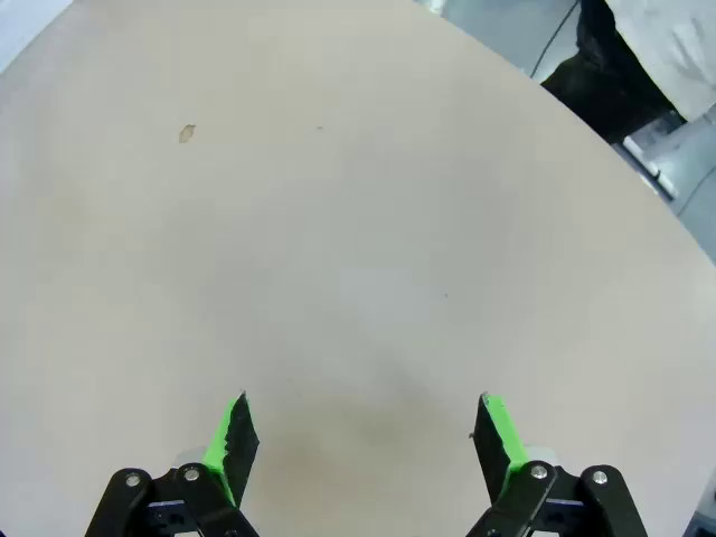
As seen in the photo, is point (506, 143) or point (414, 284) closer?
point (414, 284)

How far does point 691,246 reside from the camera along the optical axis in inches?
12.36

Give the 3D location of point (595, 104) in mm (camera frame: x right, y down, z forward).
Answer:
(407, -311, 571)

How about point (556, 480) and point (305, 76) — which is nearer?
point (556, 480)

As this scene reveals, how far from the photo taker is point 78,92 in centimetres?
25.5

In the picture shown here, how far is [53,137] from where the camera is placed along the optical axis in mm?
245

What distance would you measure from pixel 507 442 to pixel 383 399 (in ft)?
0.501

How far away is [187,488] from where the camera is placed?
8.0cm

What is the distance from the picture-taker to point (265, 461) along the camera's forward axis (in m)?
0.229

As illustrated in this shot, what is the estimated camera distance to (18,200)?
0.232 metres

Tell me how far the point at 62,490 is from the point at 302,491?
17.5cm

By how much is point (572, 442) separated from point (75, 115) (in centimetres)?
46.5

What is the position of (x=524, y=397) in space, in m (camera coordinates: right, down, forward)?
(0.114, 0.079, 0.260)

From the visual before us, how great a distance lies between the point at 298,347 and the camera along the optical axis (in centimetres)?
24.5

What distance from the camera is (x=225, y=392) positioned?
234 millimetres

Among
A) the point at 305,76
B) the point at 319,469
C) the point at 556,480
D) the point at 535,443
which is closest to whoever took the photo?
the point at 556,480

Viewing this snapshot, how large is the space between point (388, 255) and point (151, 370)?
171mm

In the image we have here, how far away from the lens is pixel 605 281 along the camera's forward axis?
0.287 meters

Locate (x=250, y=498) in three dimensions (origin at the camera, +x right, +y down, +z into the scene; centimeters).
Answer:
(-6.9, 13.4, 22.3)

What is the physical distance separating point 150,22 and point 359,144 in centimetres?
23.2

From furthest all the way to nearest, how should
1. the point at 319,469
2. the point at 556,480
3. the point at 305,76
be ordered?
the point at 305,76
the point at 319,469
the point at 556,480

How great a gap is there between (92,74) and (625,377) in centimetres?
51.4

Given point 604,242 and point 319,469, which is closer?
point 319,469
